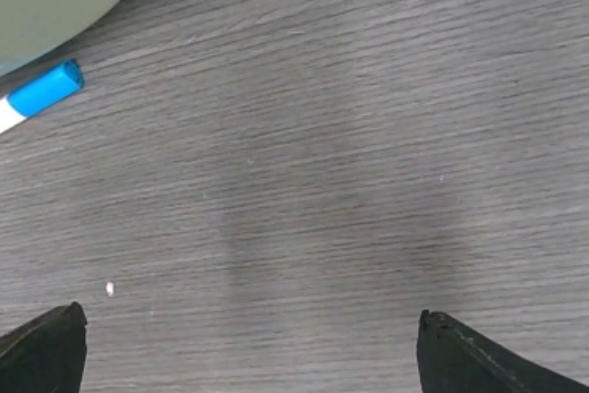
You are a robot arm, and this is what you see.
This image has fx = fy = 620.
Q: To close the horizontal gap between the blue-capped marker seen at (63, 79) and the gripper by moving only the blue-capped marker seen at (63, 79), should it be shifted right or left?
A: Right.
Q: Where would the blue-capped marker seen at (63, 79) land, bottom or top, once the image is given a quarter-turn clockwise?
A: Top.
